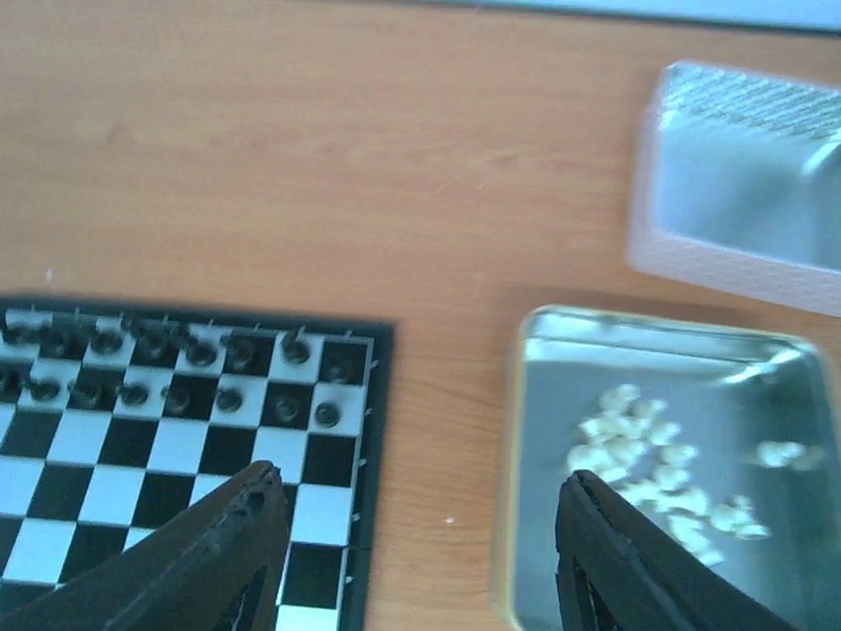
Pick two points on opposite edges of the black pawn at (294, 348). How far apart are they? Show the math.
Real size ≈ 2.3 cm
Endpoints: (290, 330), (298, 363)
Size in the image = √((298 − 290)² + (363 − 330)²) = 34 px
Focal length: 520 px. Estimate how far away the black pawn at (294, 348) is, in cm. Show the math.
Depth = focal length × real size ÷ size in the image = 520 × 2.3 ÷ 34 = 35.2 cm
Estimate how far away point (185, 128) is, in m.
0.45
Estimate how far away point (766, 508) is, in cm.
31.3
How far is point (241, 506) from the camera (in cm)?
7.4
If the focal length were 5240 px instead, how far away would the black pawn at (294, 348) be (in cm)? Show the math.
Depth = focal length × real size ÷ size in the image = 5240 × 2.3 ÷ 34 = 354.5 cm
